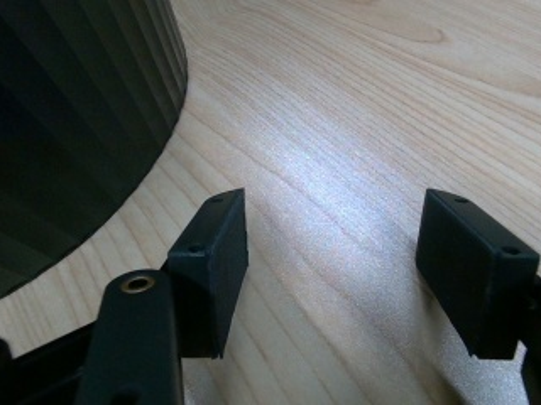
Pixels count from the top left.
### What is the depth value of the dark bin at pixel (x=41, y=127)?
approximately 95 mm

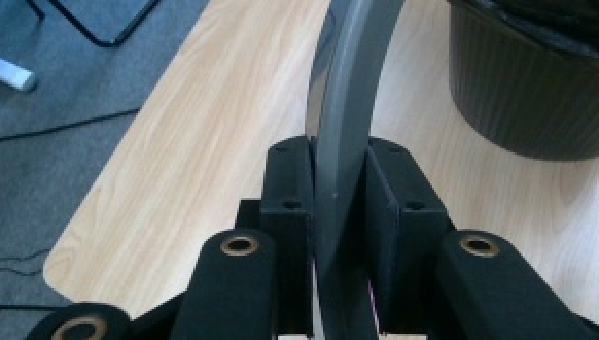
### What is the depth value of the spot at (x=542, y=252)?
approximately 395 mm

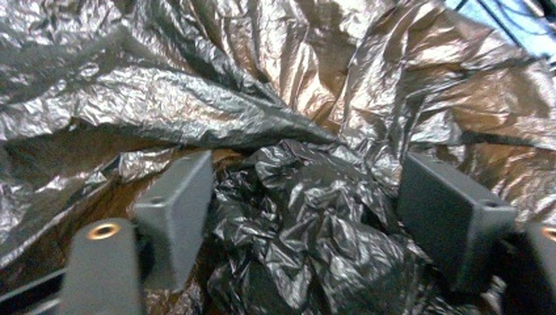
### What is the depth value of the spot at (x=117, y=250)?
approximately 52 mm

